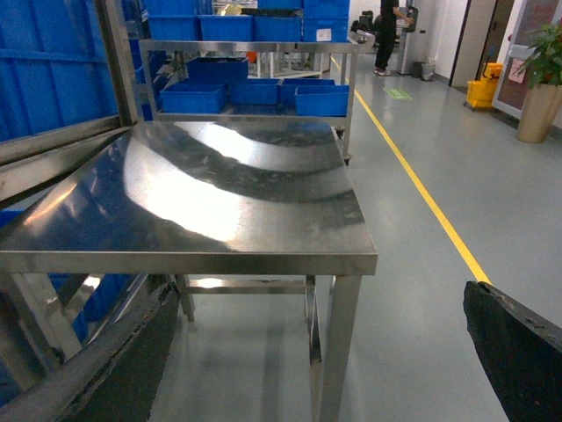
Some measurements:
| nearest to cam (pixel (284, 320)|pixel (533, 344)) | pixel (533, 344) |
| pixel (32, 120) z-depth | 28 in |
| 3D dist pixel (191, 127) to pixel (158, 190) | 15 in |
